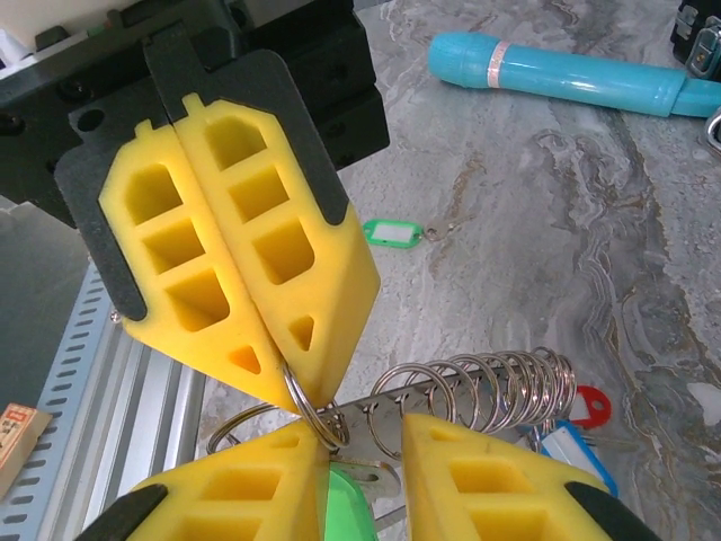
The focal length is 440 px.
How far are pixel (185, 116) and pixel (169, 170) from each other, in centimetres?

1.2 cm

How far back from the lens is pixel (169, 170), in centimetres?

8.7 cm

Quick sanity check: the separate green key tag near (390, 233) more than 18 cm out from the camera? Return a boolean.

True

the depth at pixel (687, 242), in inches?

10.6 in

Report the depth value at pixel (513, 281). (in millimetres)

287 mm

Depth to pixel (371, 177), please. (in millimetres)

375 mm

